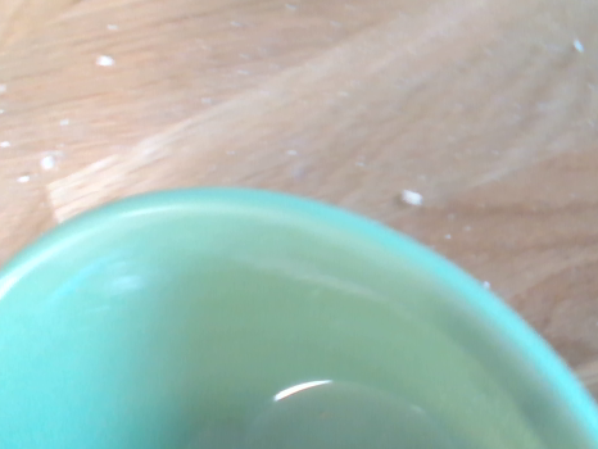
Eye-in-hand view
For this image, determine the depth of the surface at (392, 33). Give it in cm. Roughly 20.5 cm.
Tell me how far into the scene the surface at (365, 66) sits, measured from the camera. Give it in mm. 208 mm or so.
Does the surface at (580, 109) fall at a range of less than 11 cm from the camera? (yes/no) No.
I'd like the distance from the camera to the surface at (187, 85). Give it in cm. Maybe 23.1 cm.
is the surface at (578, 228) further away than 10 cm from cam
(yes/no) Yes.
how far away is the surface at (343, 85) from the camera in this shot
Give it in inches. It's about 8.3 in away.
